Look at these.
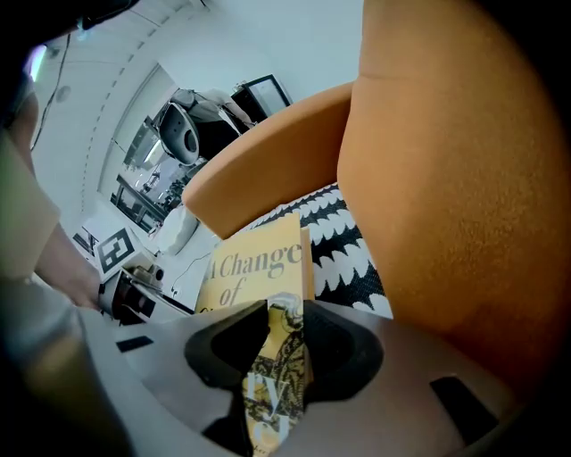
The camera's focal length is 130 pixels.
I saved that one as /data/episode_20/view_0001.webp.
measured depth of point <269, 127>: 0.220m
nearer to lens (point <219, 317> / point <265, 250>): Point <219, 317>
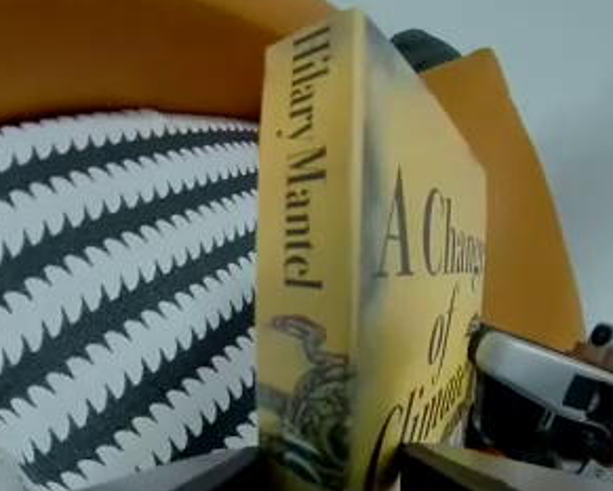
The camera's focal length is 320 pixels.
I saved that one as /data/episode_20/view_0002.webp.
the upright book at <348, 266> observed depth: 0.068m
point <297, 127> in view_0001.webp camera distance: 0.207m
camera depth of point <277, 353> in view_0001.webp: 0.091m
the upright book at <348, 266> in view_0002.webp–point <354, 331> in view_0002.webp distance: 0.015m
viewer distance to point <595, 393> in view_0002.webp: 0.124m
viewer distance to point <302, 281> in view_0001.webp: 0.109m
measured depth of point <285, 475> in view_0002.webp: 0.075m
